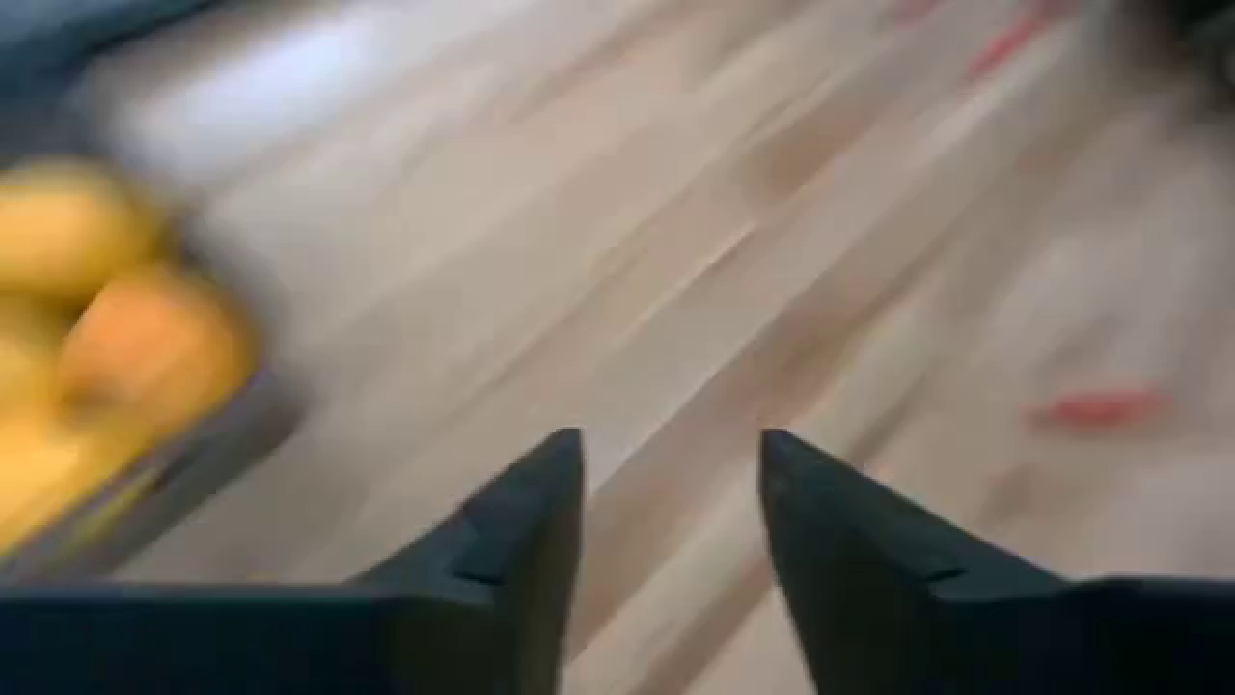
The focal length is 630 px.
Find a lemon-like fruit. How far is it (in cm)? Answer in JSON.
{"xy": [80, 230], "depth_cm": 23.1}
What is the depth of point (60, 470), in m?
0.20
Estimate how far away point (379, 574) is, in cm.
6.1
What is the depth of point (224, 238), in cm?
29.1
